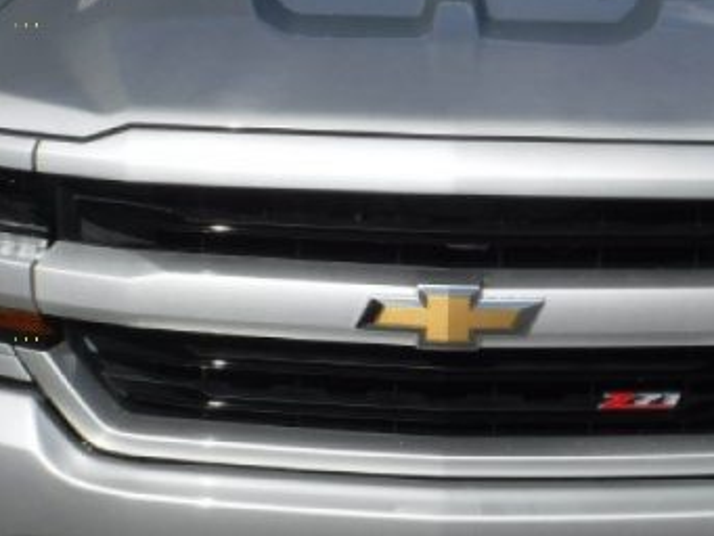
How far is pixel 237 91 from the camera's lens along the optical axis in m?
2.57

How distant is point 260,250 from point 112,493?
43 centimetres

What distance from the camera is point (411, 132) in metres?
2.46

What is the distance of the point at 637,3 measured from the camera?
3.16m

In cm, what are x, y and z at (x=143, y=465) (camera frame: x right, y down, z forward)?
(-32, 30, 252)

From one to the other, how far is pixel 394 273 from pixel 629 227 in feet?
1.20

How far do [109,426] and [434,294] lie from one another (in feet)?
1.80

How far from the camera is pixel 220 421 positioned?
256 cm

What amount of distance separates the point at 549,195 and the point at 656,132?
8.2 inches

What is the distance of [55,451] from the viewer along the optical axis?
2543 millimetres

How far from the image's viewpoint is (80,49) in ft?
9.31

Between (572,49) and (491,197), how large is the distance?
1.52 feet

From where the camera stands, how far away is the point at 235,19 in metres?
2.92

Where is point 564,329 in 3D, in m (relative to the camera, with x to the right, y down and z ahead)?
(0.31, 0.09, 2.46)

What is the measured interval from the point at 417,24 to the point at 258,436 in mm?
809

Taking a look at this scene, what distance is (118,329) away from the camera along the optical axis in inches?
101

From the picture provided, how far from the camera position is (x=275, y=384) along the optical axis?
8.41 feet

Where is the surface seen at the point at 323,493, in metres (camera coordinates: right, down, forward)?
(-0.05, 0.34, 2.46)
